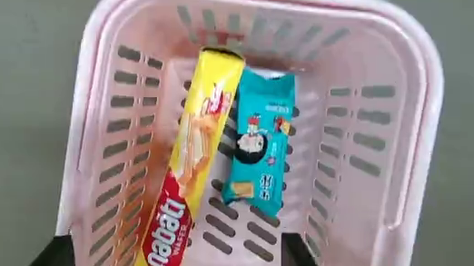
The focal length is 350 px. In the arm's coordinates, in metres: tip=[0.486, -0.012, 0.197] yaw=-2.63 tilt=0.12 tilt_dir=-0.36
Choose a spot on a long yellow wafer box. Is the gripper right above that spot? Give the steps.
Long yellow wafer box: at (220, 68)
Going straight down, the gripper lands at: (199, 185)
Offset right in the picture ≈ 0.016 m
Offset up in the picture ≈ 0.084 m
Picture right, in the arm's axes = (cos(yaw), sin(yaw)) = (cos(-2.63), sin(-2.63)) = (-0.872, -0.490)
Picture up, in the arm's axes = (-sin(yaw), cos(yaw)) = (0.490, -0.872)
Move = offset right * picture right + offset up * picture up = 0.016 * (-0.872, -0.490) + 0.084 * (0.490, -0.872) = (0.027, -0.081) m
New position = tip + move = (0.486, -0.012) + (0.027, -0.081) = (0.513, -0.093) m
Distance to move = sqrt(0.027^2 + (-0.081)^2) = 0.085 m
Lined up (within 0.02 m)? 0.085 >= 0.02, so no
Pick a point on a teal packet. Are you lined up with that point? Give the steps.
Teal packet: at (266, 100)
Going straight down, the gripper lands at: (199, 185)
Offset right in the picture ≈ 0.054 m
Offset up in the picture ≈ 0.062 m
Picture right, in the arm's axes = (cos(yaw), sin(yaw)) = (cos(-2.63), sin(-2.63)) = (-0.872, -0.490)
Picture up, in the arm's axes = (-sin(yaw), cos(yaw)) = (0.490, -0.872)
Move = offset right * picture right + offset up * picture up = 0.054 * (-0.872, -0.490) + 0.062 * (0.490, -0.872) = (-0.017, -0.081) m
New position = tip + move = (0.486, -0.012) + (-0.017, -0.081) = (0.469, -0.093) m
Distance to move = sqrt((-0.017)^2 + (-0.081)^2) = 0.083 m
Lined up (within 0.02 m)? 0.083 >= 0.02, so no
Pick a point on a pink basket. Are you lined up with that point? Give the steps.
Pink basket: at (365, 59)
Going straight down, the gripper lands at: (199, 185)
Offset right in the picture ≈ 0.113 m
Offset up in the picture ≈ 0.088 m
Picture right, in the arm's axes = (cos(yaw), sin(yaw)) = (cos(-2.63), sin(-2.63)) = (-0.872, -0.490)
Picture up, in the arm's axes = (-sin(yaw), cos(yaw)) = (0.490, -0.872)
Move = offset right * picture right + offset up * picture up = 0.113 * (-0.872, -0.490) + 0.088 * (0.490, -0.872) = (-0.055, -0.132) m
New position = tip + move = (0.486, -0.012) + (-0.055, -0.132) = (0.431, -0.144) m
Distance to move = sqrt((-0.055)^2 + (-0.132)^2) = 0.143 m
Lined up (within 0.02 m)? 0.143 >= 0.02, so no
